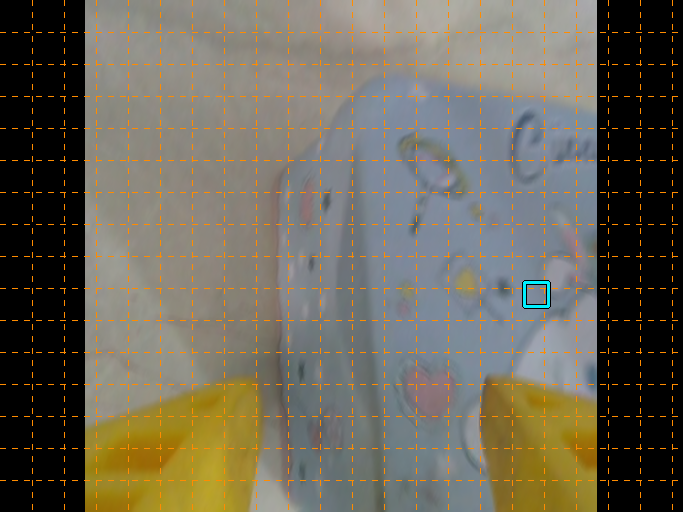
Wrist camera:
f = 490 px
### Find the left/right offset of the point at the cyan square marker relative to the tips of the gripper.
4.6 centimetres right

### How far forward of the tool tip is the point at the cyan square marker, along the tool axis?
4.2 centimetres

